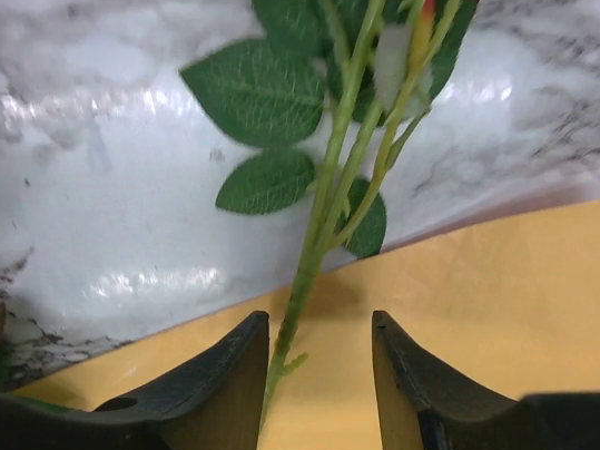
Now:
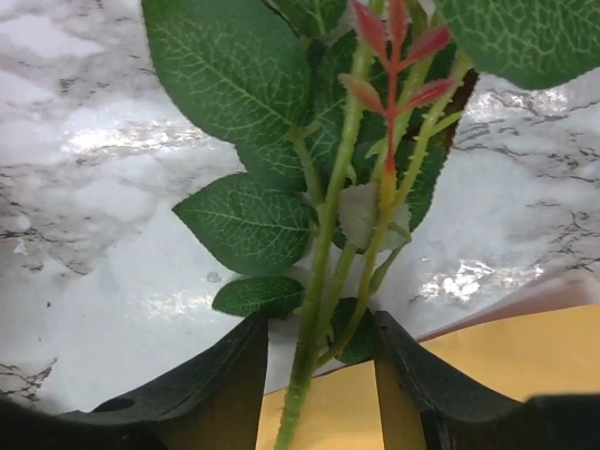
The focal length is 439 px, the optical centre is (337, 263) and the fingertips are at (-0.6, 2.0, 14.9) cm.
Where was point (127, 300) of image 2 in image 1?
[118, 180]
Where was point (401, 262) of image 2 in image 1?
[413, 143]
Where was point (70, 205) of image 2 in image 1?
[58, 63]
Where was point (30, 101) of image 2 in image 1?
out of view
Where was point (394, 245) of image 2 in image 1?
[415, 113]
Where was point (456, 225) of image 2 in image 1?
[467, 108]
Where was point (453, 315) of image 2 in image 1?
[457, 205]
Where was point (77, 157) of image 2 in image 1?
[69, 1]
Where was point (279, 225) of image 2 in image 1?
[294, 94]
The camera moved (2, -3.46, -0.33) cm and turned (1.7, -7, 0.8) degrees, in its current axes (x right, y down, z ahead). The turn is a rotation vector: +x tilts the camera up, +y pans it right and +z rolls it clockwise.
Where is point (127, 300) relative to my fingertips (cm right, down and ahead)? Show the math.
Match in image 1: (118, 180)
Lens distortion: small
With the camera's turn undone = (118, 180) rotated by (-1.7, 7, -0.8) degrees = (181, 200)
Disparity in y = 200 − 300 = -100 px
Pixels from centre = 200 − 263 = -63 px
Depth = (focal length × move down − pixels from centre × move ahead) ÷ disparity = (439 × (-3.46) − (-63) × (-0.33)) ÷ (-100) = (-1518.94 − 20.79) ÷ (-100) = -1539.73 ÷ (-100) = 15.4 cm
Right of the camera = (x − centre x) × depth ÷ focal length = (127 − 337) × 15.4 ÷ 439 = -7.4 cm
Down from the camera = (y − centre y) × depth ÷ focal length = (300 − 263) × 15.4 ÷ 439 = 1.3 cm
Offset = (right, down, depth) − fingertips = (-7.4, 1.3, 15.4) − (-0.6, 2.0, 14.9) = (-6.8, -0.7, 0.5) cm
Between the fingers? no
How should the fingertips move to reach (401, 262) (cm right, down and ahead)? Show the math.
Match in image 1: (413, 143)
Lens distortion: small
With the camera's turn undone = (413, 143) rotated by (-1.7, 7, -0.8) degrees = (467, 152)
Disparity in y = 152 − 262 = -110 px
Pixels from centre = 152 − 263 = -111 px
Depth = (focal length × move down − pixels from centre × move ahead) ÷ disparity = (439 × (-3.46) − (-111) × (-0.33)) ÷ (-110) = (-1518.94 − 36.63) ÷ (-110) = -1555.57 ÷ (-110) = 14.1 cm
Right of the camera = (x − centre x) × depth ÷ focal length = (401 − 337) × 14.1 ÷ 439 = 2.1 cm
Down from the camera = (y − centre y) × depth ÷ focal length = (262 − 263) × 14.1 ÷ 439 = 0.0 cm
Offset = (right, down, depth) − fingertips = (2.1, 0.0, 14.1) − (-0.6, 2.0, 14.9) = (2.7, -2.0, -0.8) cm
Between the fingers? maybe
